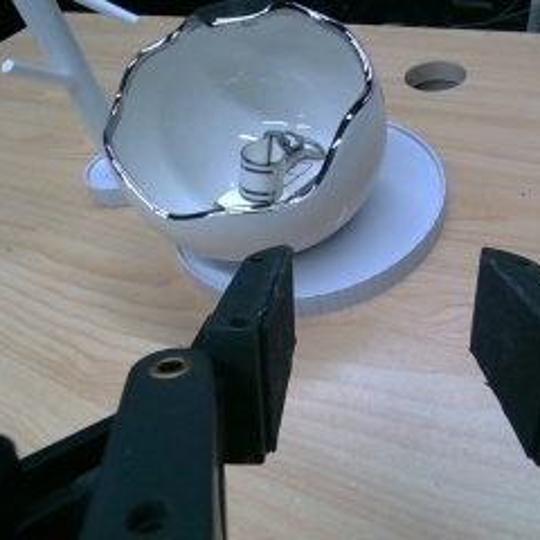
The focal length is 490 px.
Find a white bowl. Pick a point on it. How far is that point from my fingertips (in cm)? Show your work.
Where the fingertips would meet: at (384, 298), depth ~ 11.2 cm
White bowl: at (257, 82), depth ~ 28.3 cm
Forward = object depth - fingertip depth = 28.3 - 11.2 = 17.1 cm
Right of the fingertips ~ -6.0 cm
Down from the fingertips ~ -11.5 cm
Straight-line distance = sqrt(forward**2 + right**2 + down**2) = sqrt(17.1**2 + (-6.0)**2 + (-11.5)**2) = 21.5 cm
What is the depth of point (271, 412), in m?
0.078
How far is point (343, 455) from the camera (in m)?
0.204
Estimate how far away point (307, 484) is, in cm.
19.8
